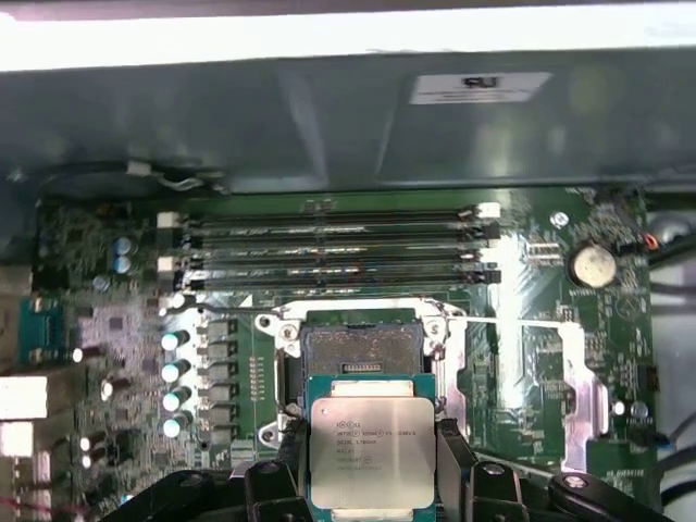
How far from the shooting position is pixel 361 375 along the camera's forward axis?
0.513 feet

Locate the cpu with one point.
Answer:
(371, 447)

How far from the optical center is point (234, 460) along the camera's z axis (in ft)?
0.691

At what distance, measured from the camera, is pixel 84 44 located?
0.065 m

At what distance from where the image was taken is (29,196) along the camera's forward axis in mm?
175

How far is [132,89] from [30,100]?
28 millimetres

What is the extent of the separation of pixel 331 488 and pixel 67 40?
0.143 m

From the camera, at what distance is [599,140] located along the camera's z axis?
14.9cm

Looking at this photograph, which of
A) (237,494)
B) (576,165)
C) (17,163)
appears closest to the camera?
(237,494)

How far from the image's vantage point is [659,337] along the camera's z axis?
0.224 metres

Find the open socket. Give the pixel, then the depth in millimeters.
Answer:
(360, 344), 208 millimeters

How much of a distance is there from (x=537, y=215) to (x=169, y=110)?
0.568ft

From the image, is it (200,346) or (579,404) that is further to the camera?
(200,346)

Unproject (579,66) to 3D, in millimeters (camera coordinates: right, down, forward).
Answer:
(51, -43, 93)

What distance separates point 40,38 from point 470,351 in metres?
0.197

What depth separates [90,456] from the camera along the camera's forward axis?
0.201m

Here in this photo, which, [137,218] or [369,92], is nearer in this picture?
[369,92]

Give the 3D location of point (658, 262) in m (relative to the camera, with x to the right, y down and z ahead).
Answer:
(0.162, -0.001, 0.221)

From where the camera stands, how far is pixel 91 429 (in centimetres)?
21.2

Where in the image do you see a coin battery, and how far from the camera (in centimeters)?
(593,263), 20.5 centimeters
